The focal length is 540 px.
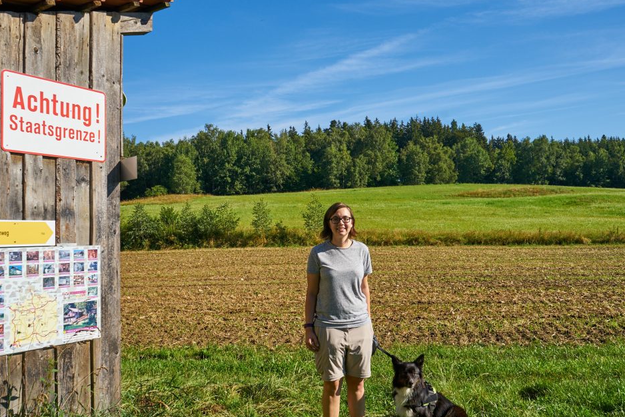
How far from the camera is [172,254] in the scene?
1074 inches

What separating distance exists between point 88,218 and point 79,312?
798 millimetres

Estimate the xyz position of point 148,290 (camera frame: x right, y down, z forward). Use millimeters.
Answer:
(-4819, 2406, 15745)

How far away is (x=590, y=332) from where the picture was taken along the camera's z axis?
9.56m

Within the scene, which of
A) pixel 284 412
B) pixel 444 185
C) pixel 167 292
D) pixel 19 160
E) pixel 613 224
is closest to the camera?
pixel 19 160

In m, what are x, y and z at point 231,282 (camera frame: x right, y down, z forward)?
(-2.59, 2.35, 17.09)

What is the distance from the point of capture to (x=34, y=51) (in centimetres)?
428

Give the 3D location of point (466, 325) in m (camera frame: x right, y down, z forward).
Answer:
(2.95, 2.25, 10.28)

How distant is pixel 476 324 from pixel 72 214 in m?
8.12

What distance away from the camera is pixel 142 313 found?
1208 cm

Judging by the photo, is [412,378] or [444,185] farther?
[444,185]

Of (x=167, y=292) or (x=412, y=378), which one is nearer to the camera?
(x=412, y=378)

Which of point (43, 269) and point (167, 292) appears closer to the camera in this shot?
point (43, 269)

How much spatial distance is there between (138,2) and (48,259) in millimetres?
2308

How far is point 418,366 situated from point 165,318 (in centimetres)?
815

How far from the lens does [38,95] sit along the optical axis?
4.29m

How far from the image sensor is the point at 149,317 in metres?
11.6

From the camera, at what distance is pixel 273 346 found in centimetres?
900

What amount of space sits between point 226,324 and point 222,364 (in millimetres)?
3247

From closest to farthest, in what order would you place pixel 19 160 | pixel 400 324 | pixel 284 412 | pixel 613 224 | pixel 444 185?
pixel 19 160
pixel 284 412
pixel 400 324
pixel 613 224
pixel 444 185

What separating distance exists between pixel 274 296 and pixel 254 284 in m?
2.34

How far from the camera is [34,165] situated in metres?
4.28

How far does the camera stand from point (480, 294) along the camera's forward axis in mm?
13889
